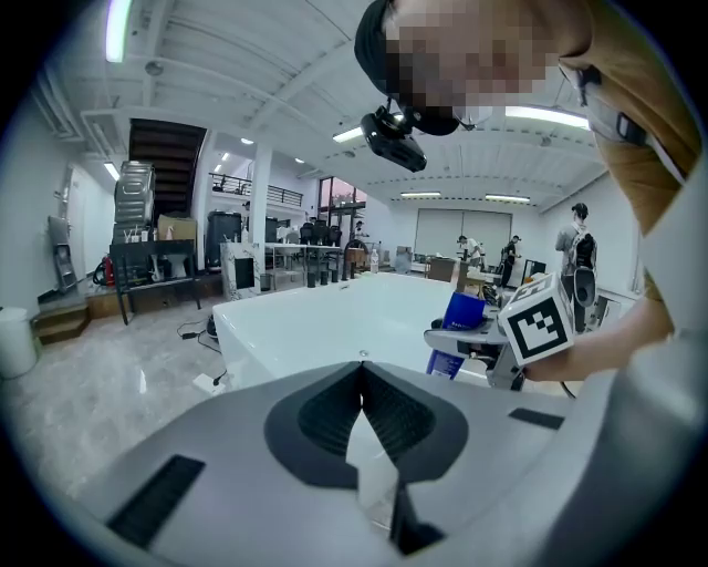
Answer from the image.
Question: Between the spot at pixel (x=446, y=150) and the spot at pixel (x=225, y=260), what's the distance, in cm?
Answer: approx. 415.3 cm

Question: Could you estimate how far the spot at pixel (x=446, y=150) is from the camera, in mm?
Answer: approx. 2446 mm

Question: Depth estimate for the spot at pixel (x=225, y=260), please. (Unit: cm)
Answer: approx. 193.3 cm

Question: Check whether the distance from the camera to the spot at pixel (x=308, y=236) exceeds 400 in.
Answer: no

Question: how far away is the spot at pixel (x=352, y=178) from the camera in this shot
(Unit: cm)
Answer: approx. 413.8 cm

